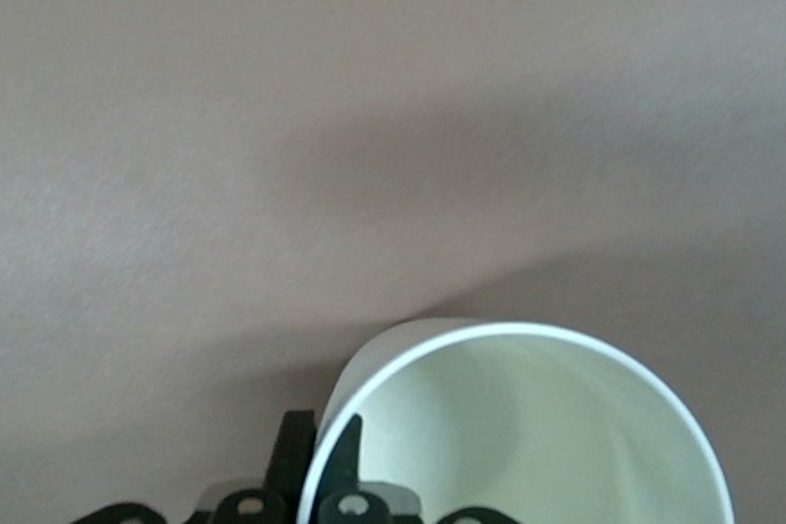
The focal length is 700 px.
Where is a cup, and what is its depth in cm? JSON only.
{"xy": [530, 422], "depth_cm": 18.7}
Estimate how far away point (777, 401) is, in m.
0.205
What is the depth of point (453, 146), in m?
0.201
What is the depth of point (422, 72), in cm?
20.0
